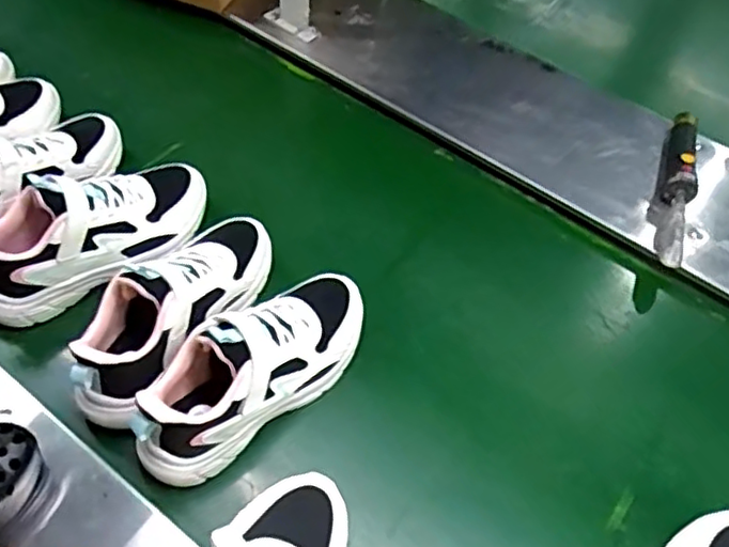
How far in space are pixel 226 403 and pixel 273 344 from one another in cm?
7.0

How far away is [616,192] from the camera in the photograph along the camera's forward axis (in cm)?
83.4

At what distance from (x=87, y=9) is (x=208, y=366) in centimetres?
72.5

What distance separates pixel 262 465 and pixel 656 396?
40.9cm

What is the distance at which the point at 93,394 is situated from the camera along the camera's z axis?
0.596 metres

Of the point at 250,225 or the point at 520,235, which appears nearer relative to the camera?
the point at 250,225

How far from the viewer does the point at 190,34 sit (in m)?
1.010

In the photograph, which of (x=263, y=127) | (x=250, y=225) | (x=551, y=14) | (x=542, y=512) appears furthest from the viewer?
(x=551, y=14)

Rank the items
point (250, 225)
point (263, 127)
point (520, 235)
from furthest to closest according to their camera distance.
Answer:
1. point (263, 127)
2. point (520, 235)
3. point (250, 225)

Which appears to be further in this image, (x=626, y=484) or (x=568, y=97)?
(x=568, y=97)

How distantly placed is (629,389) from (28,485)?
0.584m

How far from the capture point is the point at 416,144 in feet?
2.980

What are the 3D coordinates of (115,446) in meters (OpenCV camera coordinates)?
(-0.235, 0.163, 0.639)

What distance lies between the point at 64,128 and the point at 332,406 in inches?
18.44

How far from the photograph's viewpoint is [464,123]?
0.914m

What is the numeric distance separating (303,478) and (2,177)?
0.441 meters

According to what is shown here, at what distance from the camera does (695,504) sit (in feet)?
2.080

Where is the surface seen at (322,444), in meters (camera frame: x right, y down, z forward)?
(-0.041, 0.165, 0.650)

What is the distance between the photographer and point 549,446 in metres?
0.673

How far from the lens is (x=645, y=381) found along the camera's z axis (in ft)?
2.332

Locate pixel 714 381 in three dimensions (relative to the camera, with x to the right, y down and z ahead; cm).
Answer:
(36.7, 11.4, 70.7)

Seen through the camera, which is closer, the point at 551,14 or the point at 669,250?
the point at 669,250

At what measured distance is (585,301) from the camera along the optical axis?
30.24 inches
